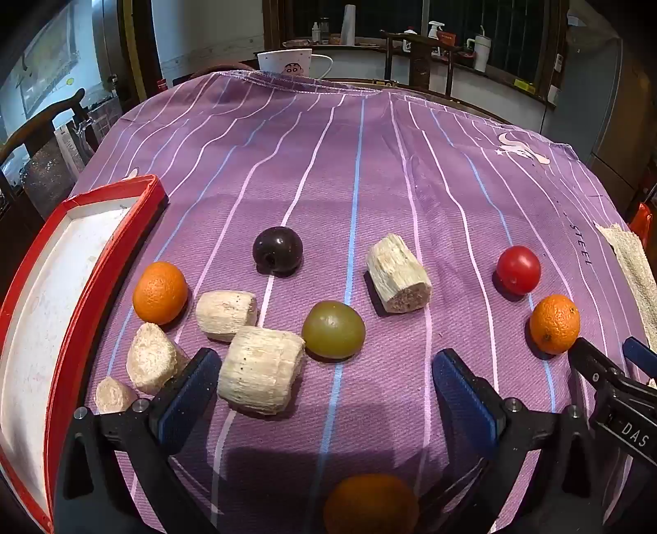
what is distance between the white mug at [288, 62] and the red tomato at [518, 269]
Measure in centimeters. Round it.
46 cm
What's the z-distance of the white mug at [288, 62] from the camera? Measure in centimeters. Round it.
32 cm
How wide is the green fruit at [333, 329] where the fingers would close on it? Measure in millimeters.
27 mm
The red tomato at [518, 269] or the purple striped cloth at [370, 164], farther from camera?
the purple striped cloth
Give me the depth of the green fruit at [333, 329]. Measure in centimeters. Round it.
10 cm
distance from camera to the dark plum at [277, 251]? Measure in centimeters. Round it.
13 cm
